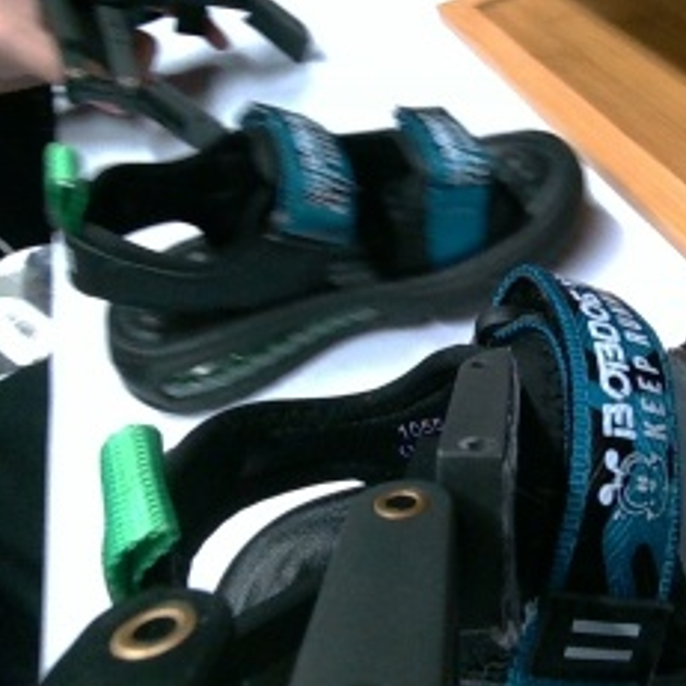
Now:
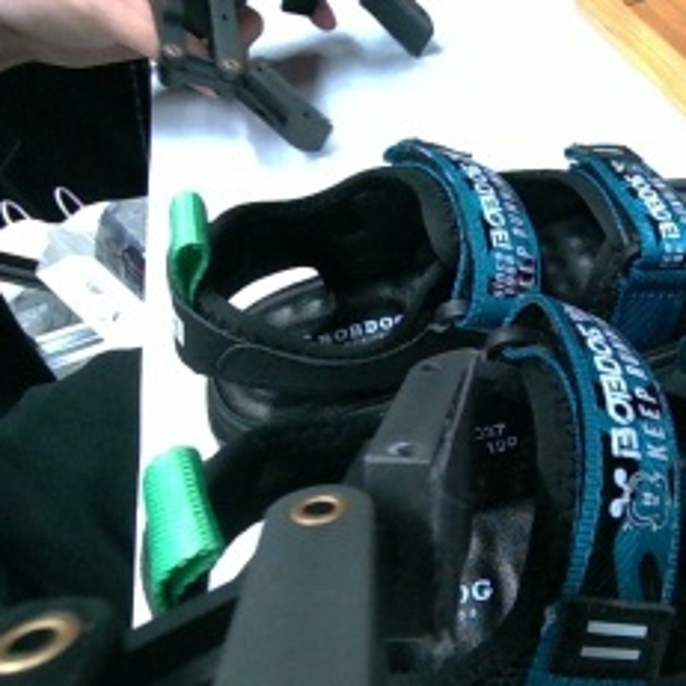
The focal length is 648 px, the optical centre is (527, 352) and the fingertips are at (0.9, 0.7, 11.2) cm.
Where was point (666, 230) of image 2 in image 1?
[452, 154]
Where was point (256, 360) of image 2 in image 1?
[135, 278]
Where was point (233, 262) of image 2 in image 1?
[117, 208]
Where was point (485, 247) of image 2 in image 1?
[296, 168]
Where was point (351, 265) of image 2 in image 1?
[228, 220]
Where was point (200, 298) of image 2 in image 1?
[85, 230]
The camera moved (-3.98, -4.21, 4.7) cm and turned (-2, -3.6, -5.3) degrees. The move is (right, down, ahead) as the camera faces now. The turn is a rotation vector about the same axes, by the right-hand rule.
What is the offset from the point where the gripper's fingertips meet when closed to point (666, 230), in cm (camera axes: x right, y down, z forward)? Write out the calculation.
Same point in image 1: (452, 154)
Lens distortion: small
With the camera's turn undone = (452, 154) rotated by (2, 3.6, 5.3) degrees = (512, 126)
Parallax in x = 512 − 666 = -154 px
Pixels from centre = 512 − 527 = -15 px
Depth = (focal length × move right − pixels from centre × move ahead) ÷ parallax = (648 × (-3.98) − (-15) × 4.7) ÷ (-154) = (-2579.04 − (-70.5)) ÷ (-154) = -2508.54 ÷ (-154) = 16.3 cm
Right of the camera = (x − centre x) × depth ÷ focal length = (666 − 527) × 16.3 ÷ 648 = 3.5 cm
Down from the camera = (y − centre y) × depth ÷ focal length = (230 − 352) × 16.3 ÷ 648 = -3.1 cm
Offset = (right, down, depth) − fingertips = (3.5, -3.1, 16.3) − (0.9, 0.7, 11.2) = (2.6, -3.8, 5.1) cm
Between the fingers? no
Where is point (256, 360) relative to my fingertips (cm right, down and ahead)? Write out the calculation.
Same point in image 1: (135, 278)
Lens distortion: small
With the camera's turn undone = (135, 278) rotated by (2, 3.6, 5.3) degrees = (196, 225)
Parallax in y = 225 − 360 = -135 px
Pixels from centre = 225 − 352 = -127 px
Depth = (focal length × move down − pixels from centre × move ahead) ÷ parallax = (648 × (-4.21) − (-127) × 4.7) ÷ (-135) = (-2728.08 − (-596.9)) ÷ (-135) = -2131.18 ÷ (-135) = 15.8 cm
Right of the camera = (x − centre x) × depth ÷ focal length = (256 − 527) × 15.8 ÷ 648 = -6.6 cm
Down from the camera = (y − centre y) × depth ÷ focal length = (360 − 352) × 15.8 ÷ 648 = 0.2 cm
Offset = (right, down, depth) − fingertips = (-6.6, 0.2, 15.8) − (0.9, 0.7, 11.2) = (-7.5, -0.5, 4.6) cm
Between the fingers? no
